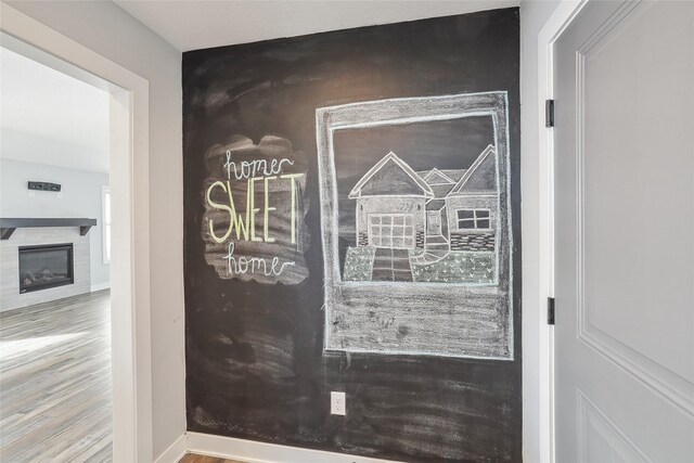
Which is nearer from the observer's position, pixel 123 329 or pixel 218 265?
pixel 123 329

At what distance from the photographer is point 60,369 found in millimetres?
2887

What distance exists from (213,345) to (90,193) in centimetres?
650

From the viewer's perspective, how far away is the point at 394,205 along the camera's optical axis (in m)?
1.60

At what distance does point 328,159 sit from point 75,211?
6.79m

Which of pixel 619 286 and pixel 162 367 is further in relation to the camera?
pixel 162 367

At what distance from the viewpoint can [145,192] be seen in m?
1.57

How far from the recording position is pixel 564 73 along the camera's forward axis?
3.52 feet

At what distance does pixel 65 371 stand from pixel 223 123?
115 inches

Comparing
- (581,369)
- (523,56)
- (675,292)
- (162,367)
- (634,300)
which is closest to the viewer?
(675,292)

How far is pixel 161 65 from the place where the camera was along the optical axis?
66.2 inches

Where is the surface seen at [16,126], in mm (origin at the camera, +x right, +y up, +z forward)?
(-3710, 1182, 3414)

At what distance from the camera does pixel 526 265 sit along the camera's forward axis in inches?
55.9

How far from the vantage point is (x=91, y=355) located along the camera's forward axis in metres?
3.22

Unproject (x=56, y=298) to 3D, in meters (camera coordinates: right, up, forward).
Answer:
(-5.23, -1.21, 5.48)

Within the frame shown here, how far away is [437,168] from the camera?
1.55 metres

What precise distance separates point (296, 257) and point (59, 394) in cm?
251

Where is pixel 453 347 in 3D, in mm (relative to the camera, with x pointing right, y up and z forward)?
(546, -593, 1553)

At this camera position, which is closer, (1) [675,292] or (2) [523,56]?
(1) [675,292]

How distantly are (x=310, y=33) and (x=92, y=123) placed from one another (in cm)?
306

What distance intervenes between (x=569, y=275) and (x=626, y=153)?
0.46m

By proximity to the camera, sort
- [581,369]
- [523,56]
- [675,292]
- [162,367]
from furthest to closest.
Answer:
1. [162,367]
2. [523,56]
3. [581,369]
4. [675,292]

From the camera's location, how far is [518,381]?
1494 millimetres
